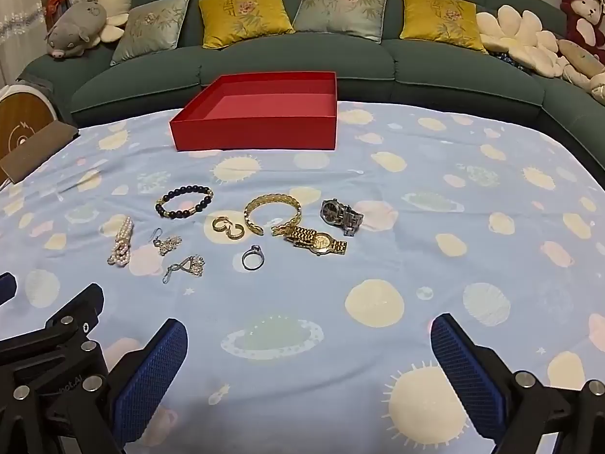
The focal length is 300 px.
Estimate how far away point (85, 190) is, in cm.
36.4
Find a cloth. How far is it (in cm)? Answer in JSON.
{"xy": [310, 418], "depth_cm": 16.8}
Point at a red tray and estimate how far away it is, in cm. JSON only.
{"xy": [226, 106], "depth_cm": 53.2}
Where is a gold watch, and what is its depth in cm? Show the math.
Position in the image: (304, 238)
Endpoints: (285, 233), (345, 250)
Size in pixels = sqrt((345 - 285)^2 + (250 - 233)^2) = 62 px
Physical size: about 6.0 cm
Distance = focal length * physical size / size in pixels = 300 * 6.0 / 62 = 29.0 cm
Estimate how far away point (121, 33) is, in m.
1.150
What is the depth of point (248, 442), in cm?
15.5
